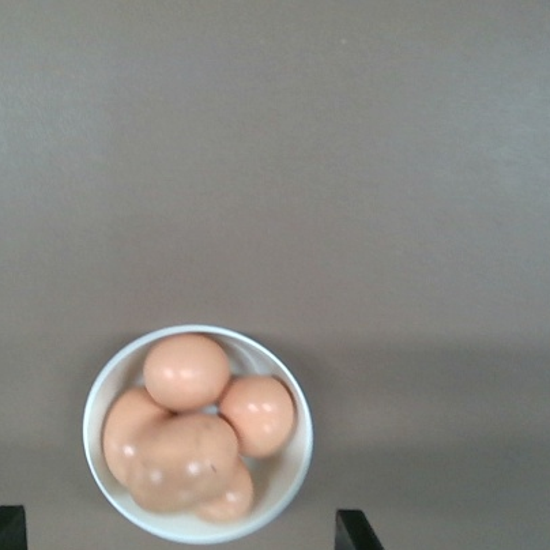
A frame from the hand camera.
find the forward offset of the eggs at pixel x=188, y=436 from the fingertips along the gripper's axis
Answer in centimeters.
8.2 centimeters
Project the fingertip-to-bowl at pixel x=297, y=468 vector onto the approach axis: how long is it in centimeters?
11.3 centimeters
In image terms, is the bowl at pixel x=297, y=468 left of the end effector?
nope
